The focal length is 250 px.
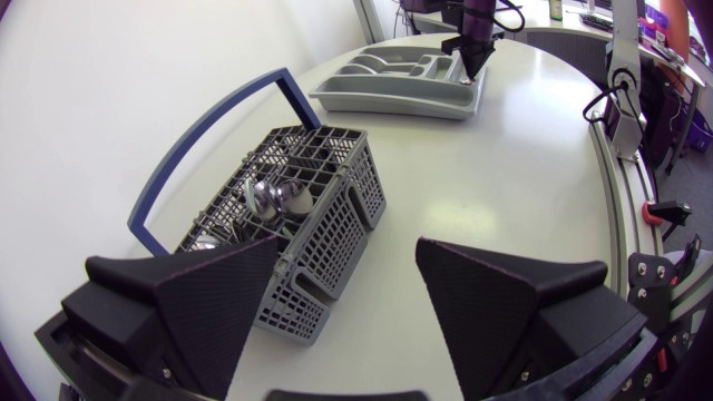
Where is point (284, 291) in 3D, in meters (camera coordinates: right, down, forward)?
(-0.051, 0.091, 0.193)

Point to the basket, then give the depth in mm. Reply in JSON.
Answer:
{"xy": [333, 212], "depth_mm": 223}

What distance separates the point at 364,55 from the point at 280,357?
0.685 m

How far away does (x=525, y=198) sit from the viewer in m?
0.266

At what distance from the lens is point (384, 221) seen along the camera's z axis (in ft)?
1.048

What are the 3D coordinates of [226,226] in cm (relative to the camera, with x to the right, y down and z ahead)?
(-12.0, 4.5, 23.2)

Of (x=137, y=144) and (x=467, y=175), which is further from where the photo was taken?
(x=137, y=144)

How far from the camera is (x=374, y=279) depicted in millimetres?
270

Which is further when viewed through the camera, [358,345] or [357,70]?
[357,70]

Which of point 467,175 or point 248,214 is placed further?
point 467,175

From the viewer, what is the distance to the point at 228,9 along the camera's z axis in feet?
1.953

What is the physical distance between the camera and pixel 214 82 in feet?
2.084

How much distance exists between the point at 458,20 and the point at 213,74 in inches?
25.74

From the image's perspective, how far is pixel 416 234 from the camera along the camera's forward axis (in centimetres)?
29.2

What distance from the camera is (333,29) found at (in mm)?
1013

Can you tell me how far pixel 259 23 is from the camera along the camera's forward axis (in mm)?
703

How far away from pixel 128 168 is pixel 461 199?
0.723m

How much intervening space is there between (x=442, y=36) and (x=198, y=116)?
0.845 meters
